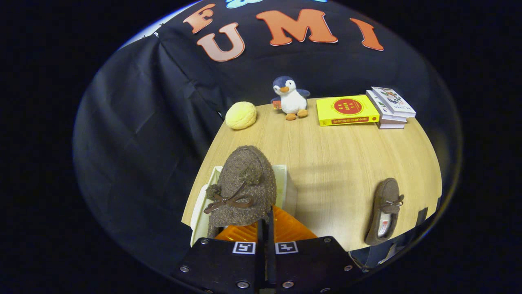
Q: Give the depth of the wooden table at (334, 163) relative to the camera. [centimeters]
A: around 40.8cm
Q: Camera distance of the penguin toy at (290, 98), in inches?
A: around 21.6in
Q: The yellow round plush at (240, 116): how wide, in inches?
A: around 5.9in
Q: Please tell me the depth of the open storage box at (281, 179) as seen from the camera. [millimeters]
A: around 252mm
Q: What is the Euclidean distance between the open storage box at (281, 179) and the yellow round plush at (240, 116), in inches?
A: around 18.2in
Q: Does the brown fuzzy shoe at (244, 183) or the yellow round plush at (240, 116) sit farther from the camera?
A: the yellow round plush
